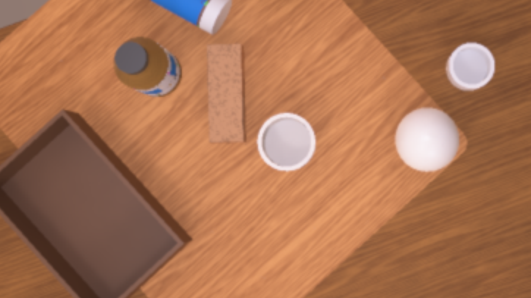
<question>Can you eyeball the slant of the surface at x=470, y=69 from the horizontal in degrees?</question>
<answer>0</answer>
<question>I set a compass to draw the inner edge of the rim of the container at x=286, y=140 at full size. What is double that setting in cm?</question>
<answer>5.2</answer>
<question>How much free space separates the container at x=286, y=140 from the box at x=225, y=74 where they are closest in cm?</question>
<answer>1.7</answer>
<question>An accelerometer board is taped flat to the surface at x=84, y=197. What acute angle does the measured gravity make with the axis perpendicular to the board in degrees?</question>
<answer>0</answer>
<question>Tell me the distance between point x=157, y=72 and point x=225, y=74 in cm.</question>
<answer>8.8</answer>
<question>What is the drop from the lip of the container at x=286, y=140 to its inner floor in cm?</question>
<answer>3.7</answer>
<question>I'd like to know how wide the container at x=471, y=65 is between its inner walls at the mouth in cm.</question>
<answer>4.0</answer>
